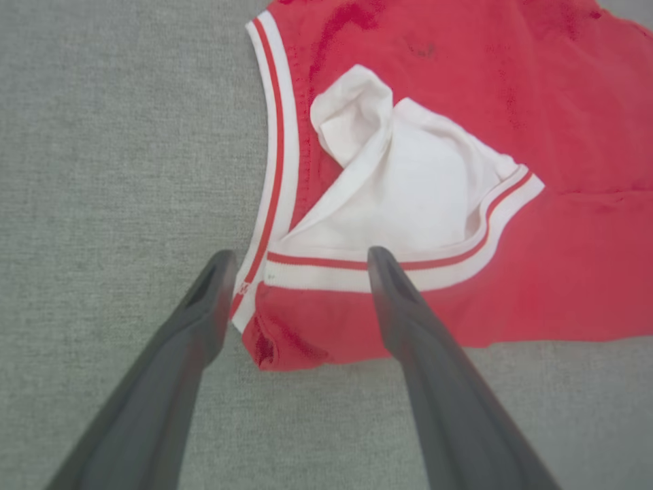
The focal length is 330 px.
point (375, 101) camera distance - 5.8 in
point (192, 466) observed depth - 5.5 in
proximity winner point (302, 84) vs point (530, 140) - point (302, 84)
point (620, 440) depth value - 7.9 in
